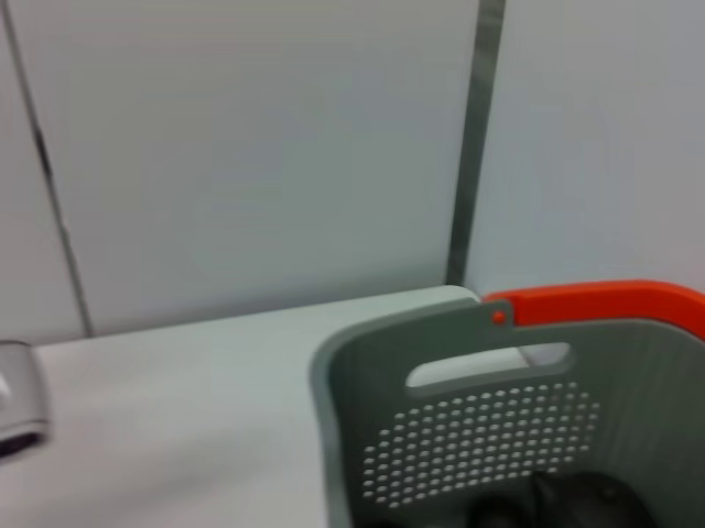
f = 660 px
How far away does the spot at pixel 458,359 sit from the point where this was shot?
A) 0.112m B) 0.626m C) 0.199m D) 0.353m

B

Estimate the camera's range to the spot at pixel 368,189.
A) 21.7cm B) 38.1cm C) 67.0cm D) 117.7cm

C

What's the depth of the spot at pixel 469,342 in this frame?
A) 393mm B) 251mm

A

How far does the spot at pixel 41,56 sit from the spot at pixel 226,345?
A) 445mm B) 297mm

B

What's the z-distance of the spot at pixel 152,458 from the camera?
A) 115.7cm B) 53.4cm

B

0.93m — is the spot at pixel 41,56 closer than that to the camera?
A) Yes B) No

A

